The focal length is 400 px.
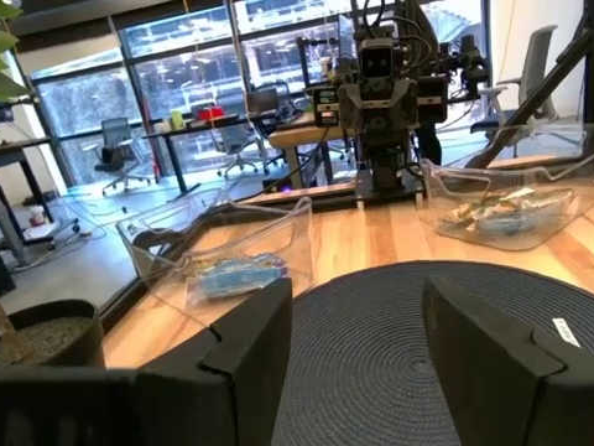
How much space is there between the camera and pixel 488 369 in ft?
0.226

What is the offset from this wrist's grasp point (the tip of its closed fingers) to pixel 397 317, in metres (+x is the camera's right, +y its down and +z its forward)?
(0.087, 0.077, 0.297)

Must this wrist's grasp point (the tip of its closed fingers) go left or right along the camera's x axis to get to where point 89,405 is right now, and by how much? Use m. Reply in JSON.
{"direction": "left", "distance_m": 0.036}

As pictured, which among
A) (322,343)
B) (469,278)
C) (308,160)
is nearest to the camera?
(322,343)

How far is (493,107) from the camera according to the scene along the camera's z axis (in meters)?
2.675

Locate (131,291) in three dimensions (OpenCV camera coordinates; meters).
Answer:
(-0.230, 0.096, 0.574)

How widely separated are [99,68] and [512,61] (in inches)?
174.82

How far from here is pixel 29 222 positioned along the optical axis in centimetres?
377.8

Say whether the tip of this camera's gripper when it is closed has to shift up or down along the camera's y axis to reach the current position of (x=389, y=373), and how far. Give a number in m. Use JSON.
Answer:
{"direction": "down", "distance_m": 0.108}

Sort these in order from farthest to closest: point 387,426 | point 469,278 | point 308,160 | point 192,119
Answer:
point 192,119 → point 308,160 → point 469,278 → point 387,426

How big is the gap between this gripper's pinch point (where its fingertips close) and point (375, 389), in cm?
24.7

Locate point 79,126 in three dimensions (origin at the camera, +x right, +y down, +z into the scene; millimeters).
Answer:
(-2641, -1169, 5050)

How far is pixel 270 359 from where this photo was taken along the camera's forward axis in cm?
8.0

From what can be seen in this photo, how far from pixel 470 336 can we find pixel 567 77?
75.8 cm

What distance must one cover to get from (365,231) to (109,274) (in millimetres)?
2675

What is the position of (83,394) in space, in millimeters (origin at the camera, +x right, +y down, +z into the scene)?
(-19, 15, 36)

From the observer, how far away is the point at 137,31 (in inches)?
181.80

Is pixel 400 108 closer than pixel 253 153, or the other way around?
pixel 400 108

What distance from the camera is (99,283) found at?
2.770 meters

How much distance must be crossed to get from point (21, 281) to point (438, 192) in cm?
336.9

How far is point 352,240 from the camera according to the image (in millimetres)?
619

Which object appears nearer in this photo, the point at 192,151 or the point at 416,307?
the point at 416,307

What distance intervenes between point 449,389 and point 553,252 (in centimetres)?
46.6

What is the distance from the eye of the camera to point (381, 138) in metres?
0.694

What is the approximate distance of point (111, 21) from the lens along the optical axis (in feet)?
15.112

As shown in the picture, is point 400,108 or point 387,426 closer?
point 387,426
